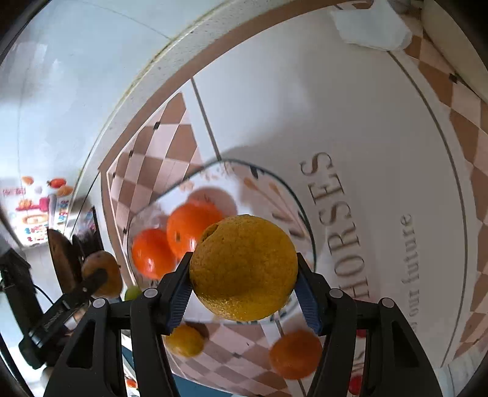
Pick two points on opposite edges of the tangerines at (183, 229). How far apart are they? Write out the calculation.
Physical size ≈ 5.6 cm
Opposite edges: (169, 246), (210, 202)
Apparent size = √((210 - 169)² + (246 - 202)²) = 60 px
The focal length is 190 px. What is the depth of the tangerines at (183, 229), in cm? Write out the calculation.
Distance from the camera = focal length × physical size / apparent size = 190 × 5.6 / 60 = 17.7 cm
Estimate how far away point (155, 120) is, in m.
0.244
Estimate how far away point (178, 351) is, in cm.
19.7
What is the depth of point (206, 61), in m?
0.193
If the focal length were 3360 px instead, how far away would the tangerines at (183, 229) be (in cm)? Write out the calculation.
Distance from the camera = focal length × physical size / apparent size = 3360 × 5.6 / 60 = 313.6 cm
